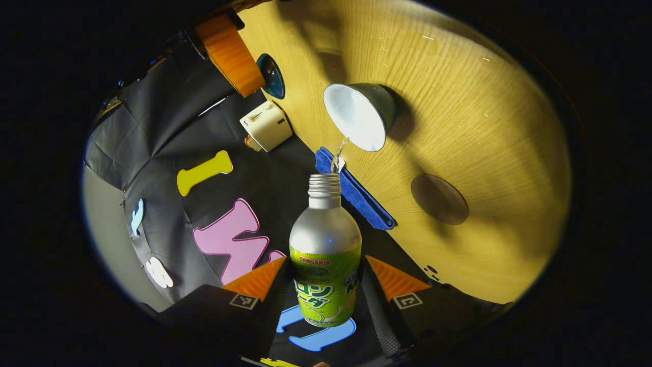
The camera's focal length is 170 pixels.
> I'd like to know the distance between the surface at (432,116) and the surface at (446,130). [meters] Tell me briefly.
~0.018 m
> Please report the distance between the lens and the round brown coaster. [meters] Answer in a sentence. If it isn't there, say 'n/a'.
It's about 0.169 m away.
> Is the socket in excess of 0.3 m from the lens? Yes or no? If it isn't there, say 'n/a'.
n/a
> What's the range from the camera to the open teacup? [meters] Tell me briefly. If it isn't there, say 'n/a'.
Somewhere near 0.129 m.
